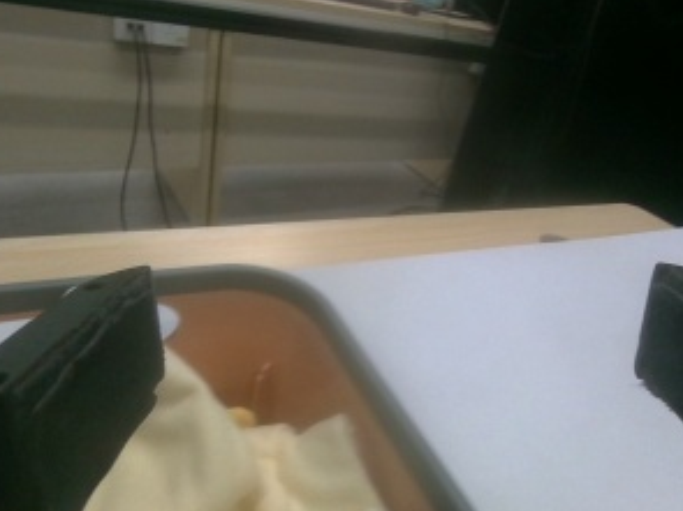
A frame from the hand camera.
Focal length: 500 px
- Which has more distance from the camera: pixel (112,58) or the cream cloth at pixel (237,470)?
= pixel (112,58)
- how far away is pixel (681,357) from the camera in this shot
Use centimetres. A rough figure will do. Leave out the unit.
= 8
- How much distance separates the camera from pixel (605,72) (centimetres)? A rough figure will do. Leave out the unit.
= 141
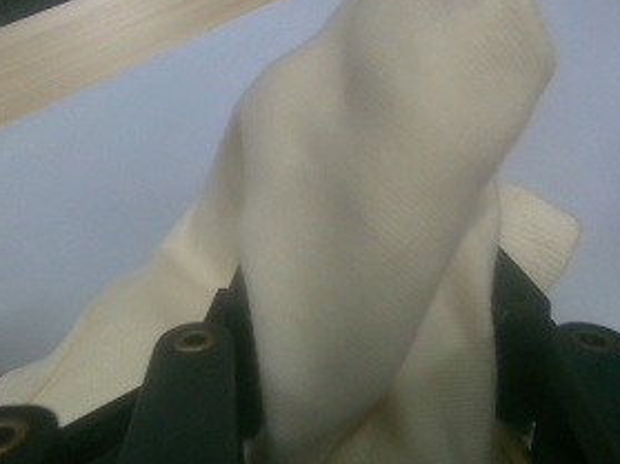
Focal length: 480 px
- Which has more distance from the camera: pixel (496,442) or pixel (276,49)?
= pixel (276,49)
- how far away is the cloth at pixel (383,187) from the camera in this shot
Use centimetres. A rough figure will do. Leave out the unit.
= 8
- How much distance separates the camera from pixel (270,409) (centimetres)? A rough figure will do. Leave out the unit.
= 8
